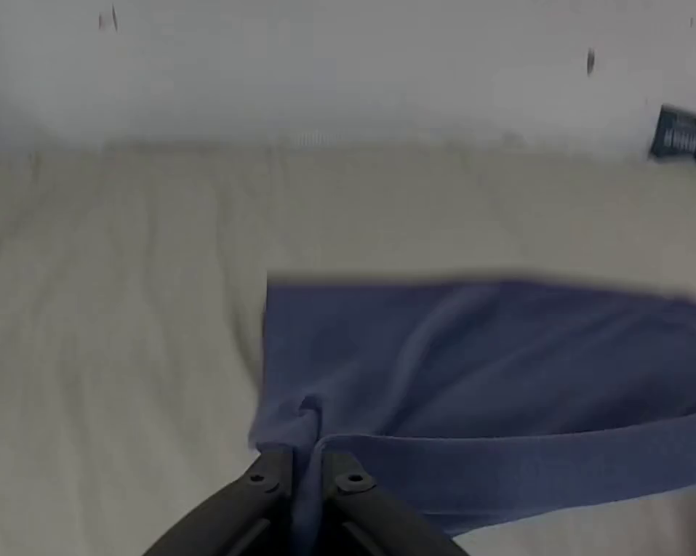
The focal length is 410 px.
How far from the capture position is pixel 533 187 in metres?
0.59

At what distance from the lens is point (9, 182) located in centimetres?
60.1

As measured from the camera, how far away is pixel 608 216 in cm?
53.2

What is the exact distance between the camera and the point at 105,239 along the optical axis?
461 mm

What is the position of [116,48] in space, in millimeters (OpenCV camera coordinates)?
(-475, -482, 684)

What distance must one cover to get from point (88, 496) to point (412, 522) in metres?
0.27

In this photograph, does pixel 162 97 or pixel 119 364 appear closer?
pixel 119 364

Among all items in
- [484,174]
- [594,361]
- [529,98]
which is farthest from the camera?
[529,98]

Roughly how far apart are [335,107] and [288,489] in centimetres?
80.0

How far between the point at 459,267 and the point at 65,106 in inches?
36.37

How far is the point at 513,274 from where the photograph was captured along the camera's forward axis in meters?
0.43

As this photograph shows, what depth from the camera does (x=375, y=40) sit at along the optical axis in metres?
0.69

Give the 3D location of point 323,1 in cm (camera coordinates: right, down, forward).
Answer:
(-3.6, -50.6, 64.6)

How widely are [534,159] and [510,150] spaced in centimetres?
5.0

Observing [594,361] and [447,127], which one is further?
[447,127]

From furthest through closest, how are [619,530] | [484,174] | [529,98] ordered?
[529,98] > [484,174] > [619,530]

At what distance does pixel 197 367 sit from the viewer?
322 mm

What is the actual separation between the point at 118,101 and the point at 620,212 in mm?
986

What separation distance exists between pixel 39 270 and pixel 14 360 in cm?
14.8

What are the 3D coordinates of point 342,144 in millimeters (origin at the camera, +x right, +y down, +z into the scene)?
(-8, -229, 688)

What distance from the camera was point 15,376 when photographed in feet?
0.97

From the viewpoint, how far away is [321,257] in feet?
1.44

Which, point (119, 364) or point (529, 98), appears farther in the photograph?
point (529, 98)
